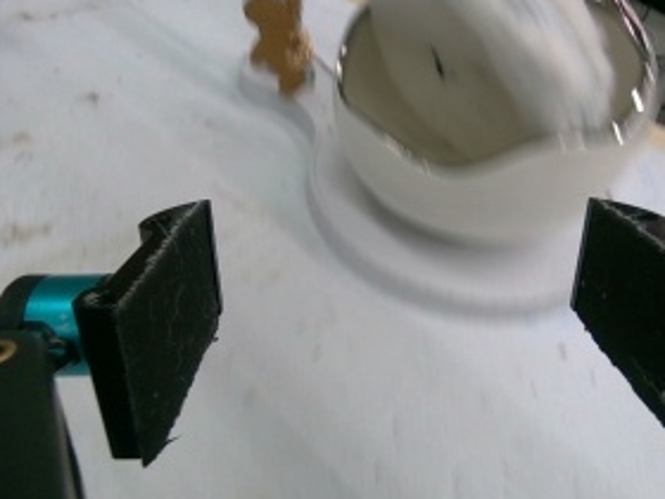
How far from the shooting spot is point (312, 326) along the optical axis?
22.1cm

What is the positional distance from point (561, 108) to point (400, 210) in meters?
0.077

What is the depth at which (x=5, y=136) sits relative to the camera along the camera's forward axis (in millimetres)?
290

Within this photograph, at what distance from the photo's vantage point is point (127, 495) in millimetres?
170

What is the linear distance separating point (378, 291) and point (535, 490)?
4.04 inches

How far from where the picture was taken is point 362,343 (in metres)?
0.218

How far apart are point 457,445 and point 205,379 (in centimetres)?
9.9

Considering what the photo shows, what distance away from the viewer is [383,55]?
0.811 ft

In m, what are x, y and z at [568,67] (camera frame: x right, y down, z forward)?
(0.081, -0.062, 0.174)

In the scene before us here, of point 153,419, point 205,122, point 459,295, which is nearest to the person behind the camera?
point 153,419

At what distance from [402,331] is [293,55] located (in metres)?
0.181

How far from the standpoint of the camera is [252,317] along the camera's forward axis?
0.222 meters

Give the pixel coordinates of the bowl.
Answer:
(495, 131)

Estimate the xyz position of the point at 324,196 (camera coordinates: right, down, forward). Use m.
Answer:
(-0.004, -0.026, 0.259)

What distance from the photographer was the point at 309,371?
20.6 centimetres

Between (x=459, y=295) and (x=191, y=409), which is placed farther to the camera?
(x=459, y=295)

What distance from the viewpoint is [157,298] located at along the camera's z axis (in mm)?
83
